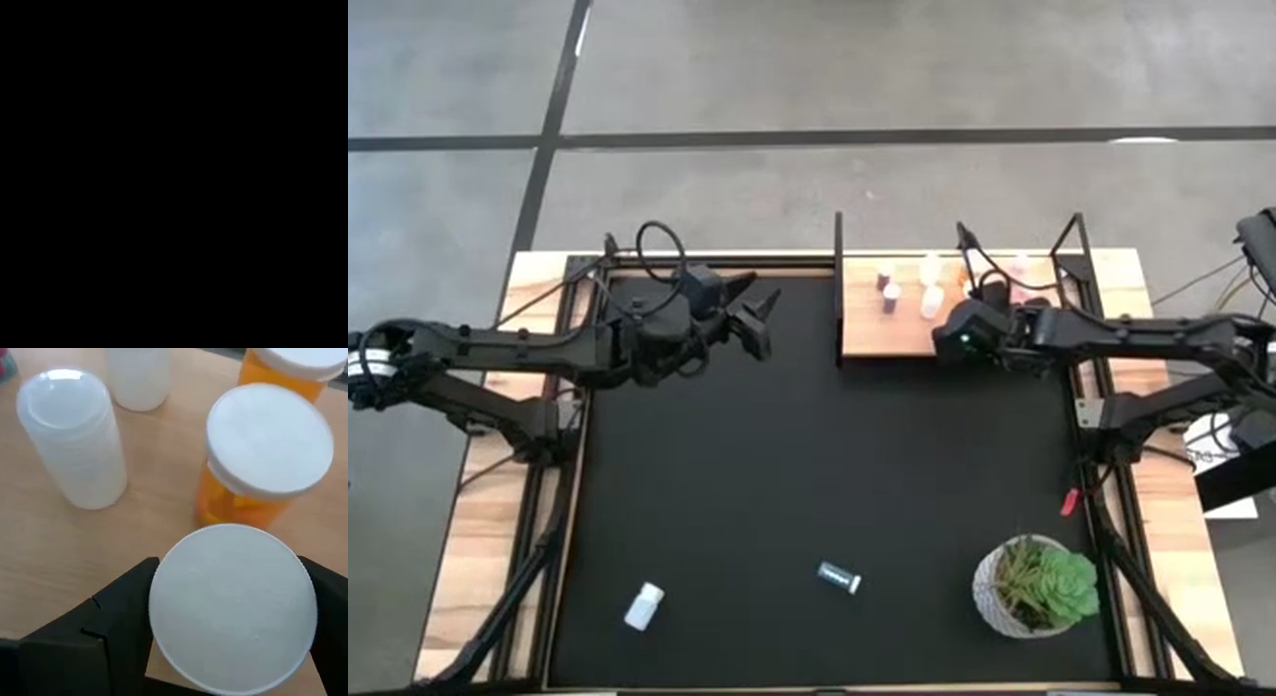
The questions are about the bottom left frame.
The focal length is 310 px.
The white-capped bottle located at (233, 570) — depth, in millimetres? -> It's about 85mm away.
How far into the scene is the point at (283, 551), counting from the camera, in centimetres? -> I'd say 8.7cm.
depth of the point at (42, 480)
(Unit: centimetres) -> 16.8cm, roughly.
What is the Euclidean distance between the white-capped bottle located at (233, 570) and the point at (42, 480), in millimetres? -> Estimated: 123mm.
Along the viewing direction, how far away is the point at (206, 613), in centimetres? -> About 8.1cm from the camera.
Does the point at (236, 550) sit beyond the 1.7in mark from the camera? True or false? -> true
